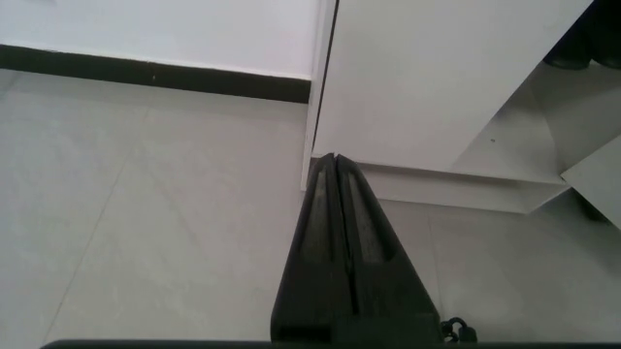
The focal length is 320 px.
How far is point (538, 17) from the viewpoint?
353 millimetres

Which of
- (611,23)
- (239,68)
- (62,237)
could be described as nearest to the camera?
(611,23)

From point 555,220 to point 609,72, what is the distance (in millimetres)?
360

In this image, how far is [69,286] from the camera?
1.843 feet

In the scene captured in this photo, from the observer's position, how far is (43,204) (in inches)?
24.86

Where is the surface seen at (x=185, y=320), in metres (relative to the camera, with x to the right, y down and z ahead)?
(-0.214, 0.249, 0.554)

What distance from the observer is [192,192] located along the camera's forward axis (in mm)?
680

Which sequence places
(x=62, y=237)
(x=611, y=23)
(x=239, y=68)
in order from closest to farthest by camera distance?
(x=611, y=23) → (x=62, y=237) → (x=239, y=68)

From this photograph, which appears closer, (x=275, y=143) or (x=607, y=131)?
(x=607, y=131)

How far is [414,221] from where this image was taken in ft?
2.323

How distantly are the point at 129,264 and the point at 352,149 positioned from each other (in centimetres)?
46.8

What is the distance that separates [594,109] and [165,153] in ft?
2.837

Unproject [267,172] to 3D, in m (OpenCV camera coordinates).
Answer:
(-0.091, -0.018, 0.727)

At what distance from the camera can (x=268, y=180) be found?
0.717 metres

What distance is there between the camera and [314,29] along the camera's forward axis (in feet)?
2.203

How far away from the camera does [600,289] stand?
672 mm

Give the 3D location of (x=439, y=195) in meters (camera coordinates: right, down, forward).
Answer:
(0.305, 0.036, 0.723)

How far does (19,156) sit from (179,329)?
20.54 inches

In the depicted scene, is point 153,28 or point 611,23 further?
point 153,28

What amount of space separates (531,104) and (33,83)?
1.189 metres

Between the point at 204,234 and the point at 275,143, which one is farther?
the point at 275,143

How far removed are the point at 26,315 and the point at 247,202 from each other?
420mm

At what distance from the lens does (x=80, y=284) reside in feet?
1.854
